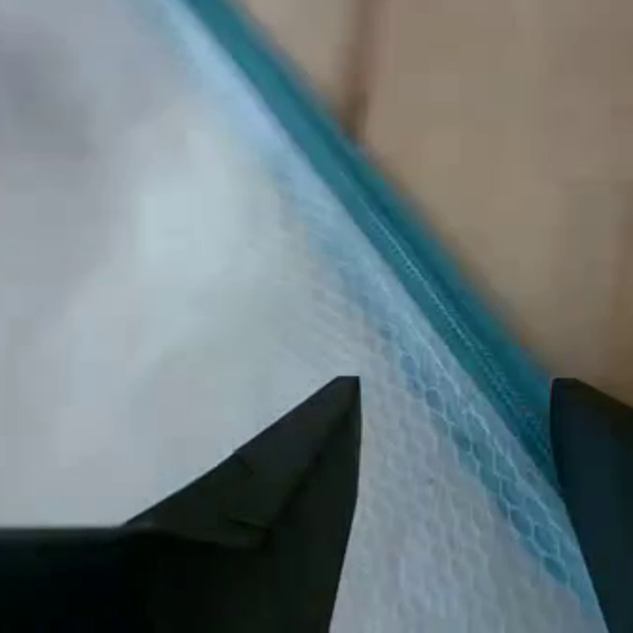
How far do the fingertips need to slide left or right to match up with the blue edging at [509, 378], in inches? Around 0.5 inches to the right.
